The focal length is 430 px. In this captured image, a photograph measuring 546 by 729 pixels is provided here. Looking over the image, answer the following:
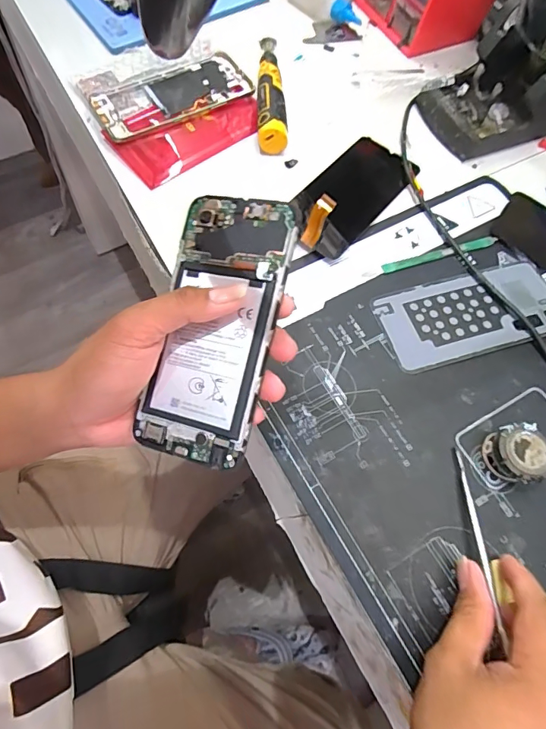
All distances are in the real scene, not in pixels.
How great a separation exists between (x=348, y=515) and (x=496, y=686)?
114mm

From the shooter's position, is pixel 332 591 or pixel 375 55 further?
pixel 375 55

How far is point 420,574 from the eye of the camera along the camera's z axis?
0.31 m

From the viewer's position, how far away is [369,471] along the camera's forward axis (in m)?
0.33

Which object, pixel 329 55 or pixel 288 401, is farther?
pixel 329 55

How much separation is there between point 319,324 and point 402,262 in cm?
10.1

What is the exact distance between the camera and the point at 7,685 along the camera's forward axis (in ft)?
0.89

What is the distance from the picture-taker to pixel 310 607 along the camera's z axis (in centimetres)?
99.8

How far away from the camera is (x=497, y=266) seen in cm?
41.6

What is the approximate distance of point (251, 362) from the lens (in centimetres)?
25.1

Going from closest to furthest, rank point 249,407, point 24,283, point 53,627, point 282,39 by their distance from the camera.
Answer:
1. point 249,407
2. point 53,627
3. point 282,39
4. point 24,283

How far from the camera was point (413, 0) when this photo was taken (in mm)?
515

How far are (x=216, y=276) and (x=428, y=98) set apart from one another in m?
0.37

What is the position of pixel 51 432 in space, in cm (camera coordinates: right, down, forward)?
(-14.2, 4.3, 26.0)

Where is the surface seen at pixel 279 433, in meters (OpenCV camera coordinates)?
(0.001, 0.052, 0.331)

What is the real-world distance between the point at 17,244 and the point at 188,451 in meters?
1.26

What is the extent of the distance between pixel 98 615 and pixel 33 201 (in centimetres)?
127.8

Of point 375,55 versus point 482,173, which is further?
point 375,55

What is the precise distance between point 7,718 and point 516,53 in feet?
2.38

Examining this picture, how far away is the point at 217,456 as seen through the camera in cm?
25.2

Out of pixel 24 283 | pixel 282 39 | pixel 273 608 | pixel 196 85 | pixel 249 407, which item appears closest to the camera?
pixel 249 407

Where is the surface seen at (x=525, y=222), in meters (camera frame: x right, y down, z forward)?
(0.234, -0.137, 0.441)

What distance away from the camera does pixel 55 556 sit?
42.9 centimetres
